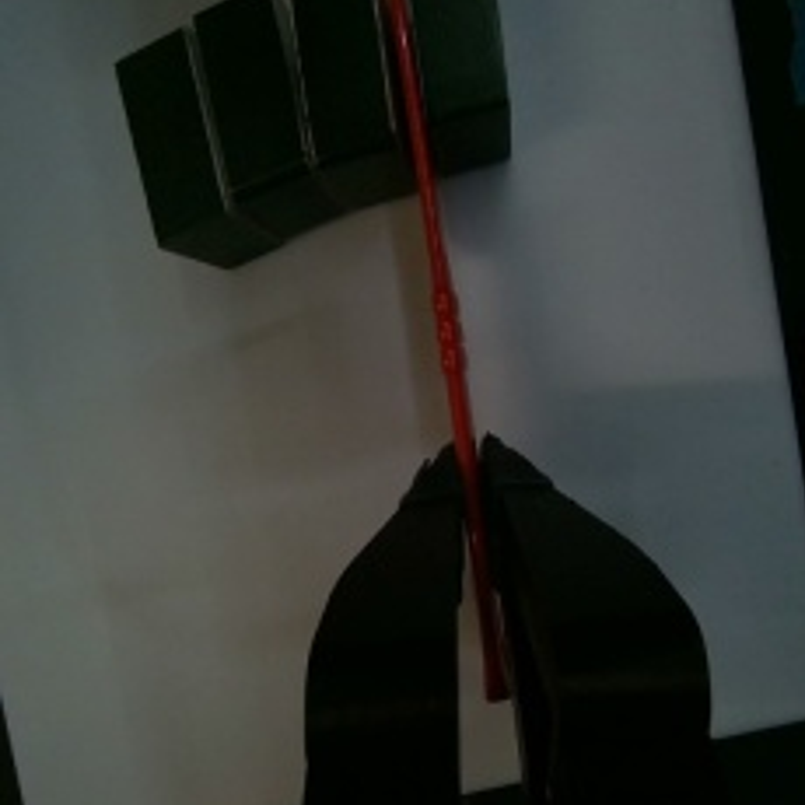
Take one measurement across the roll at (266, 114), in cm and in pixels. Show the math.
Physical size ≈ 2.1 cm
Edge pixels: (215, 128), (300, 105)
Size in the image = √((300 - 215)² + (128 - 105)²) = 88 px
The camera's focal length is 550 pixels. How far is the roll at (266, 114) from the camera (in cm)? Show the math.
Distance = focal length · physical size / size in the image = 550 · 2.1 / 88 = 13.1 cm
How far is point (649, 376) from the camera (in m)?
0.164
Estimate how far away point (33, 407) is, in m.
0.183
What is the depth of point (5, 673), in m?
0.193
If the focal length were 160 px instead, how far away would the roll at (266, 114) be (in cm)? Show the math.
Distance = focal length · physical size / size in the image = 160 · 2.1 / 88 = 3.8 cm
